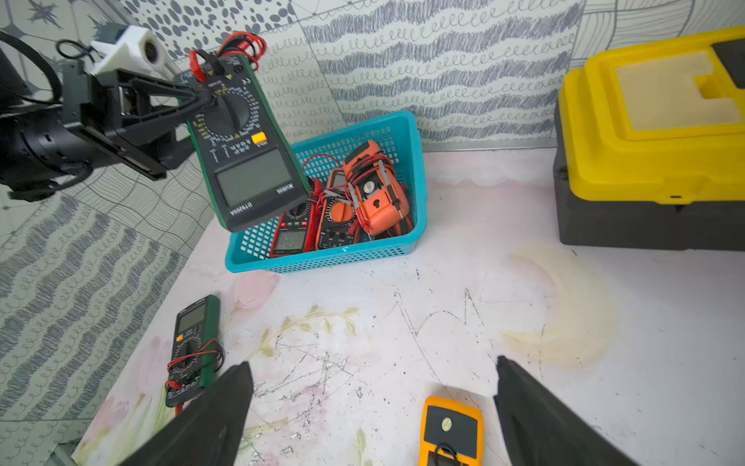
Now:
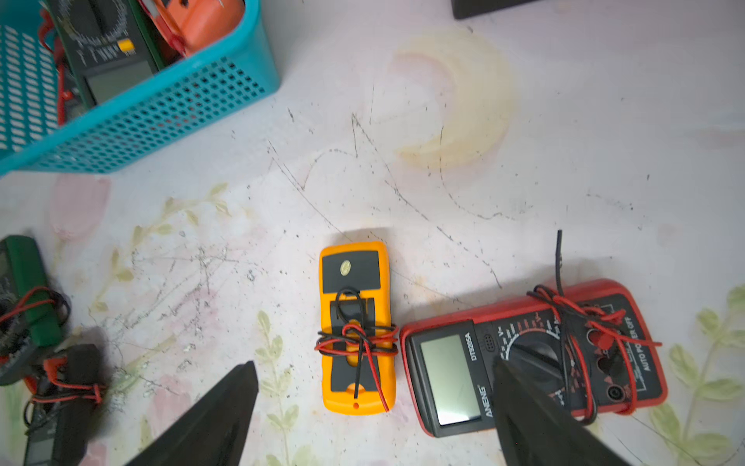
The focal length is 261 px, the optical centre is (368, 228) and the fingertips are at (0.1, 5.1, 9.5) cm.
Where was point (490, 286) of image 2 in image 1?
out of view
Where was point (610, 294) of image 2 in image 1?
out of view
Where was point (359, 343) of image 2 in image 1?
out of view
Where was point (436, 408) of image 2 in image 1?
out of view
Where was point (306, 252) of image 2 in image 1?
[409, 391]
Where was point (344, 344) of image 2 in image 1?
out of view
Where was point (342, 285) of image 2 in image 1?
[442, 440]
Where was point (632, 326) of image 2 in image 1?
out of view
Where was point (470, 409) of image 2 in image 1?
out of view
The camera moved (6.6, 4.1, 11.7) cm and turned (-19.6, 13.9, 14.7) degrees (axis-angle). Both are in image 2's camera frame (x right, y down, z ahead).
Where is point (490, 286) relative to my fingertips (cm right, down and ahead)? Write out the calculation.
Same point in image 1: out of view, so can't triangulate
Estimated depth ~ 25.3 cm
Right of the camera ~ 11.8 cm
Down from the camera ~ 5.3 cm
Offset = (right, down, depth) - fingertips = (11.8, 5.3, 25.3) - (0.1, 5.1, 9.5) = (11.7, 0.2, 15.8) cm
Between the fingers? no
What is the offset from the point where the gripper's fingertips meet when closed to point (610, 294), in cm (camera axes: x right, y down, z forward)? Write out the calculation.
Same point in image 1: out of view, so can't triangulate
Estimated depth ~ 20.2 cm
Right of the camera ~ 18.8 cm
Down from the camera ~ 4.8 cm
Offset = (right, down, depth) - fingertips = (18.8, 4.8, 20.2) - (0.1, 5.1, 9.5) = (18.7, -0.3, 10.7) cm
Between the fingers? no
